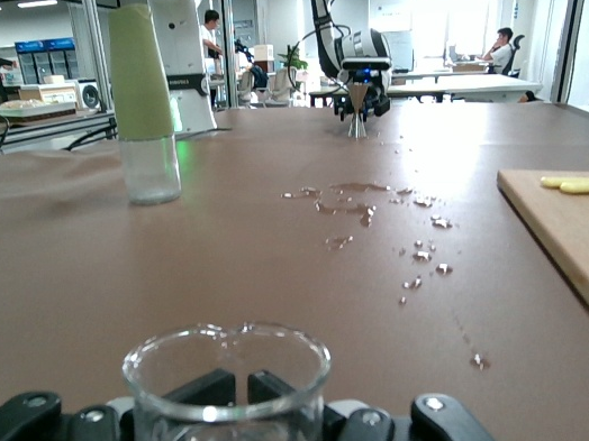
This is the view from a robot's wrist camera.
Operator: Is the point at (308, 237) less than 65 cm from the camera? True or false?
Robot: True
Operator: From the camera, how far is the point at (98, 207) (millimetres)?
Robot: 548 mm or so.
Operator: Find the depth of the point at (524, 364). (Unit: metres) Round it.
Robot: I'd estimate 0.25 m.
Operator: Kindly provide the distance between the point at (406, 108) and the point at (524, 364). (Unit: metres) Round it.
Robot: Roughly 1.36 m in a straight line.
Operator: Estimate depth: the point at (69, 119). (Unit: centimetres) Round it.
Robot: Roughly 175 cm.
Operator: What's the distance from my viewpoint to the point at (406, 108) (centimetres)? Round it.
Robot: I'd say 150 cm.
